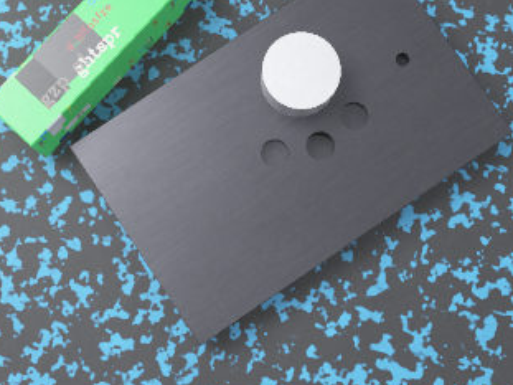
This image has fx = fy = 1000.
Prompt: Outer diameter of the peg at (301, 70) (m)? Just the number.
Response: 0.04

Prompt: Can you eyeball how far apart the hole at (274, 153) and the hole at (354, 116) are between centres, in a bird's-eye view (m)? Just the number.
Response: 0.05

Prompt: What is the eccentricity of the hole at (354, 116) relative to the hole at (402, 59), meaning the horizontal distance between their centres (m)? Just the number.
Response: 0.04

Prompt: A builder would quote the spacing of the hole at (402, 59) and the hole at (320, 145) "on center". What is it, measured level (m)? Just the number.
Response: 0.07

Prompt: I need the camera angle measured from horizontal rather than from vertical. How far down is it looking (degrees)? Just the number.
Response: 84

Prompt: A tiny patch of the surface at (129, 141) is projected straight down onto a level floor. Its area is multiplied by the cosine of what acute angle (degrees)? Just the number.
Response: 0

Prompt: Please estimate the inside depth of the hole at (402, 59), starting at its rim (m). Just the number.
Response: 0.01

